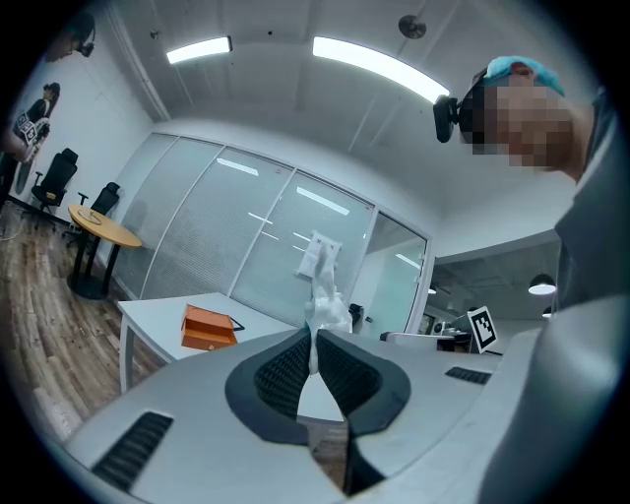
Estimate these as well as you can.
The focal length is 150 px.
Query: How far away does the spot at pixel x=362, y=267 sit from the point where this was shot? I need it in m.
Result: roughly 1.68 m
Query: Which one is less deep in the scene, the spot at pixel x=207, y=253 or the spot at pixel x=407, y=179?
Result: the spot at pixel x=207, y=253
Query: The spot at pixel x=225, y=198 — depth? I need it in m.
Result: roughly 1.49 m
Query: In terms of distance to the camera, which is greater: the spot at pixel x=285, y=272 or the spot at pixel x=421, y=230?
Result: the spot at pixel x=421, y=230
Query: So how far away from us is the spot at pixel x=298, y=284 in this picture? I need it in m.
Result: roughly 1.44 m
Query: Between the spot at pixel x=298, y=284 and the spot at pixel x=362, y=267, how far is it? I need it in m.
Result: roughly 0.77 m
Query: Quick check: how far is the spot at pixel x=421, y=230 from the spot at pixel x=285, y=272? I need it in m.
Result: roughly 1.86 m
